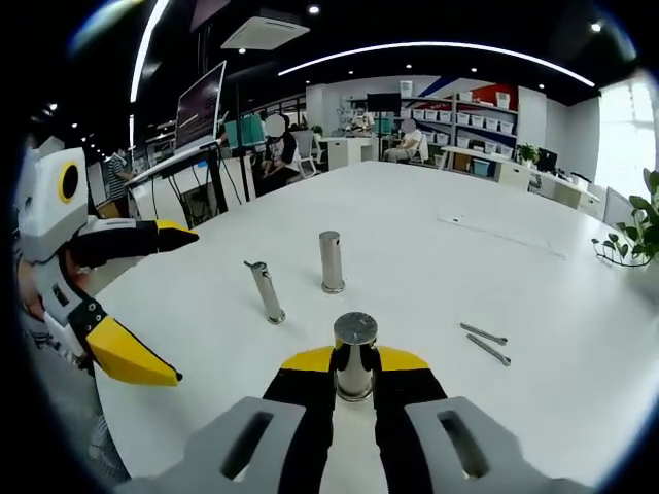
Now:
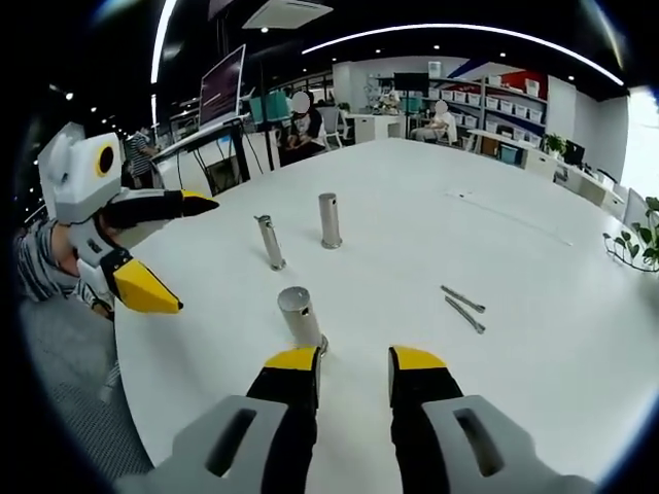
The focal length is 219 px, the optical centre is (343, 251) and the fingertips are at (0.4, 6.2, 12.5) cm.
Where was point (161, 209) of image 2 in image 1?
[133, 244]
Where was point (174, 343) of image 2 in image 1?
[173, 414]
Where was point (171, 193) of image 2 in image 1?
[144, 224]
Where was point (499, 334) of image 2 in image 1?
[523, 365]
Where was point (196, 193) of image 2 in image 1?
[172, 225]
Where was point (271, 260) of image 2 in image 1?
[268, 312]
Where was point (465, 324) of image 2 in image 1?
[492, 360]
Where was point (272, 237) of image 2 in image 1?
[269, 287]
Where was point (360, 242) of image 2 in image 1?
[364, 281]
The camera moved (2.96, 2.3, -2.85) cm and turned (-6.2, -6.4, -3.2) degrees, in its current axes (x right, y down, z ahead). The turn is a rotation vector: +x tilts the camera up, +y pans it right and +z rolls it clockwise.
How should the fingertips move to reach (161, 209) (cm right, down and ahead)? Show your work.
In image 1: (133, 244)
Lens distortion: too large to triangulate
Depth ≈ 16.0 cm
Right of the camera ≈ -18.4 cm
Down from the camera ≈ -4.2 cm
From the fingertips = (right, down, depth) − fingertips = (-18.4, -4.2, 16.0) − (0.4, 6.2, 12.5) = (-18.8, -10.4, 3.5) cm
If I closed now, would that point be between the fingertips? no
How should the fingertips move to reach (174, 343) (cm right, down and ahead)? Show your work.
In image 1: (173, 414)
Lens distortion: too large to triangulate
Depth ≈ 15.4 cm
Right of the camera ≈ -16.8 cm
Down from the camera ≈ 9.2 cm
From the fingertips = (right, down, depth) − fingertips = (-16.8, 9.2, 15.4) − (0.4, 6.2, 12.5) = (-17.2, 3.0, 2.9) cm
If I closed now, would that point be between the fingertips? no
